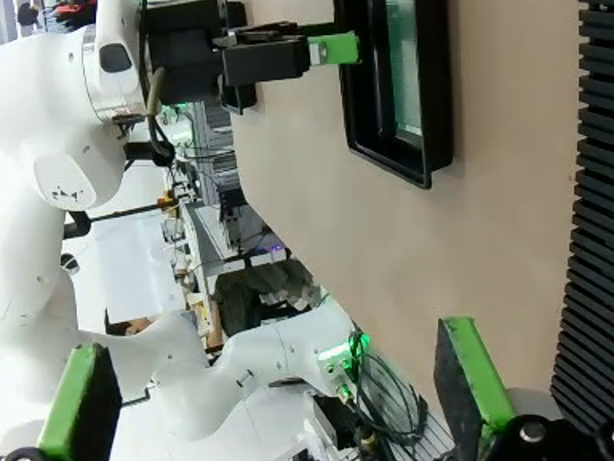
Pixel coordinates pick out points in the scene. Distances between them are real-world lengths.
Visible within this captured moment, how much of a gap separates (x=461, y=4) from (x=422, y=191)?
0.163 metres

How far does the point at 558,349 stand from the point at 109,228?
2.845 m

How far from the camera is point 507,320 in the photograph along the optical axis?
1.278 ft

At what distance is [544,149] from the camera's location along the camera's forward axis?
31.6 cm

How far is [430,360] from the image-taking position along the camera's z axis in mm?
519

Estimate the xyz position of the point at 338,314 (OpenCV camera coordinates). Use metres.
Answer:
(0.061, 0.164, 1.119)

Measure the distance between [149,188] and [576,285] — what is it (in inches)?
119.04

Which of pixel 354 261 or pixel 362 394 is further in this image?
pixel 362 394

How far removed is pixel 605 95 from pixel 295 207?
1.964ft

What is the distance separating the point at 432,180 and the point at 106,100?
0.856 feet

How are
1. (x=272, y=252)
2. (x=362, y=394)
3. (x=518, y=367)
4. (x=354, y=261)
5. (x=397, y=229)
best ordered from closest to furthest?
1. (x=518, y=367)
2. (x=397, y=229)
3. (x=354, y=261)
4. (x=362, y=394)
5. (x=272, y=252)

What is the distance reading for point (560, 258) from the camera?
324 millimetres

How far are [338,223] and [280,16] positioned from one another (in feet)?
0.881

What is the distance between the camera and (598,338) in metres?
0.276

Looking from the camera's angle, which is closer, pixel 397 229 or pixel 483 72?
pixel 483 72

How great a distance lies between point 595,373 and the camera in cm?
28.2

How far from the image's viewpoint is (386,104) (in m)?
0.484

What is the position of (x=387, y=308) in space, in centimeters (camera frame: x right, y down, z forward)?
(8.3, 8.0, 58.8)

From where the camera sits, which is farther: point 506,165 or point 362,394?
point 362,394

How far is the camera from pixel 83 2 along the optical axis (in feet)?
11.840

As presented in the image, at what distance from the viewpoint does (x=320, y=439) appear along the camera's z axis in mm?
1323

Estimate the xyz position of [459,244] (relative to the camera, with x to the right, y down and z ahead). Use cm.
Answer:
(11.6, 1.1, 43.2)

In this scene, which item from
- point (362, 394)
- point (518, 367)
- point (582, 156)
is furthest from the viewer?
point (362, 394)
